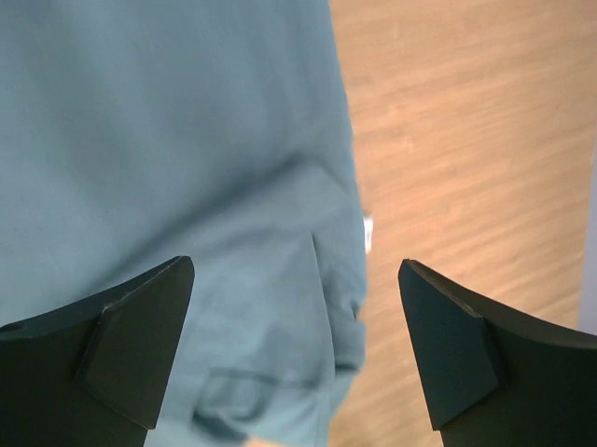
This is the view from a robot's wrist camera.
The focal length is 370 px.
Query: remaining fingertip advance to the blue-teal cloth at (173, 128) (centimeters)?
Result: ~8.6 cm
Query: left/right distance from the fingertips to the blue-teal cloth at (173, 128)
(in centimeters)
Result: Left 6.7 cm
